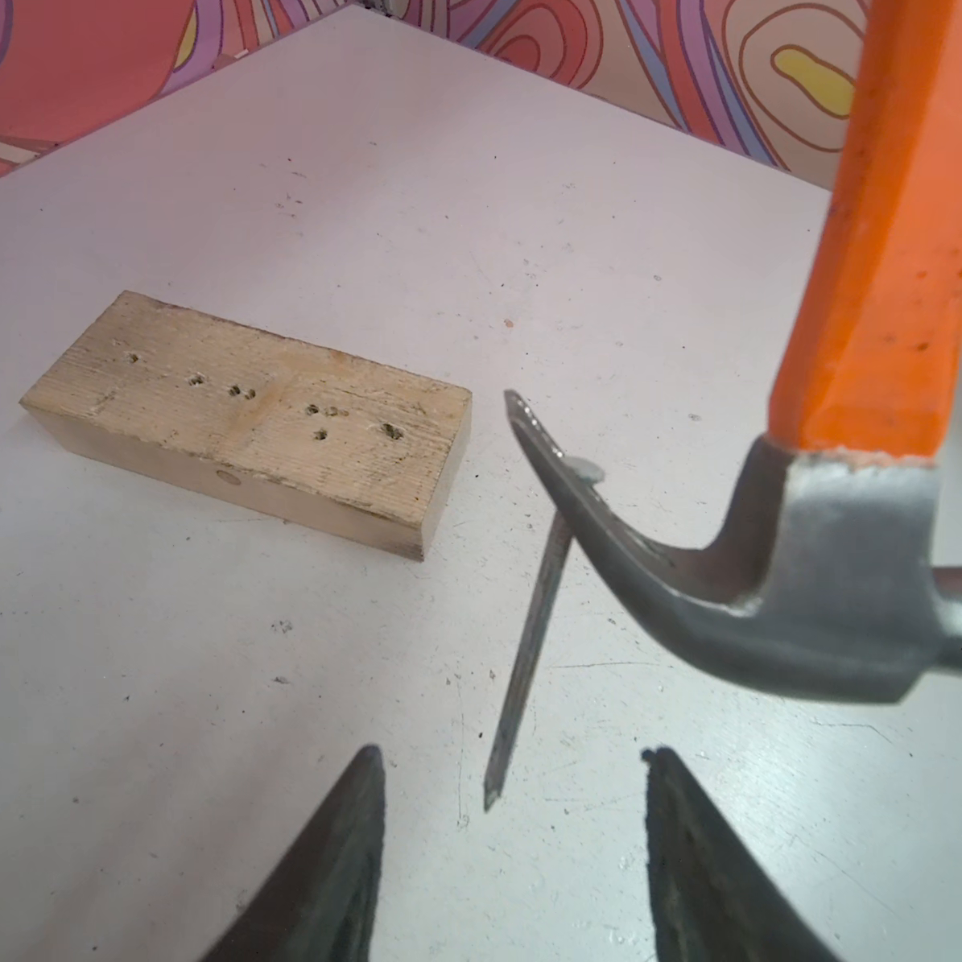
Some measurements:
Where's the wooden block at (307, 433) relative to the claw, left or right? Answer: Left.
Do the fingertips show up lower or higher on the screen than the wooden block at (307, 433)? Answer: Lower.
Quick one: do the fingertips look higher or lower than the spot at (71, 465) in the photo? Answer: Lower.
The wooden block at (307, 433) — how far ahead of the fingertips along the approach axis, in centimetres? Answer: 17.9 cm.
